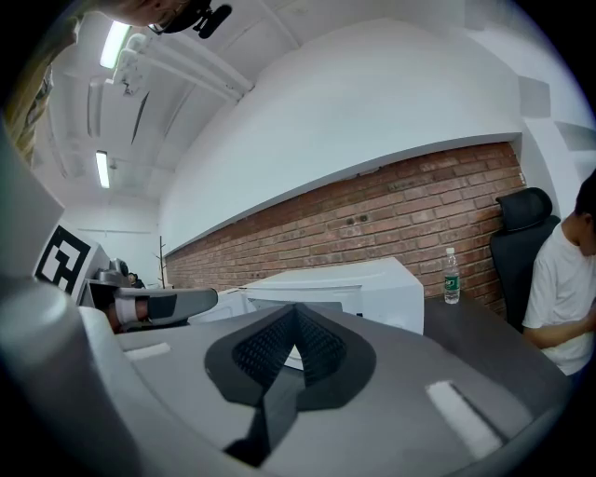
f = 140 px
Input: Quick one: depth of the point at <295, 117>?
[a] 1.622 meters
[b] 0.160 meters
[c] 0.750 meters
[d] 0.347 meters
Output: [c]
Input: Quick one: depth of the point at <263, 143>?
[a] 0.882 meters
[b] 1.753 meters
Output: [a]
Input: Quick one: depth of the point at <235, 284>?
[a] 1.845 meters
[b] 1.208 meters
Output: [b]
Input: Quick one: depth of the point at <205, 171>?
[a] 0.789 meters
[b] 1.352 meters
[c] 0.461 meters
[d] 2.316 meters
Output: [b]
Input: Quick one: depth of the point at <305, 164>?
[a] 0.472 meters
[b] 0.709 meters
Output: [b]
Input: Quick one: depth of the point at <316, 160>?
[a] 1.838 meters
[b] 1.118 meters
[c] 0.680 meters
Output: [c]
